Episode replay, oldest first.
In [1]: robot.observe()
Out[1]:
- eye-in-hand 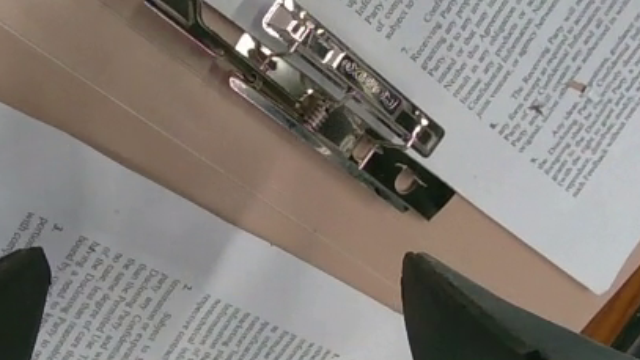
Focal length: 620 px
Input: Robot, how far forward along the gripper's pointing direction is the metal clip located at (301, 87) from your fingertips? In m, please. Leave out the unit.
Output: 0.064
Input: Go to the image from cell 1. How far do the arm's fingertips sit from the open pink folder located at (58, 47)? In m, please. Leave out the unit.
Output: 0.076
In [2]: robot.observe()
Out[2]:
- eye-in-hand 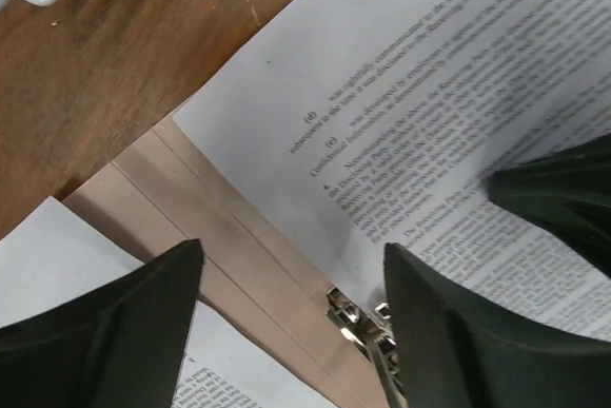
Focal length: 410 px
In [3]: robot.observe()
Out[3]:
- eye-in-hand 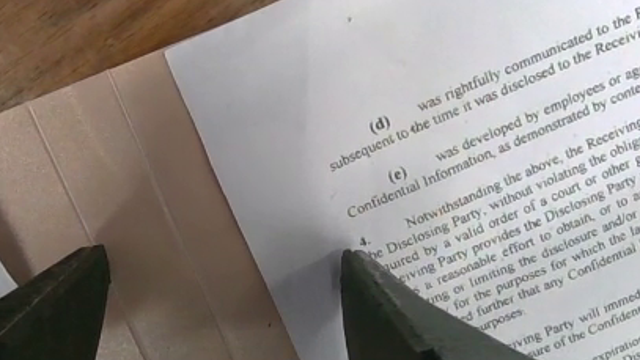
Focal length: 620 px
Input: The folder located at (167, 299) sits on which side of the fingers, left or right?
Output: left
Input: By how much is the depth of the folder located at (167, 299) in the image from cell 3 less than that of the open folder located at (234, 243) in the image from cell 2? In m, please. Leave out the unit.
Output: 0.025
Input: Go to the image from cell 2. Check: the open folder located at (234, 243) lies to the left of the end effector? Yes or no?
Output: yes
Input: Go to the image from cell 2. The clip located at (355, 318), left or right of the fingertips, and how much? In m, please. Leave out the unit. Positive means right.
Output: +0.028
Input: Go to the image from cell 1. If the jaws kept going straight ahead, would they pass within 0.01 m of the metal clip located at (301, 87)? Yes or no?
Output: no
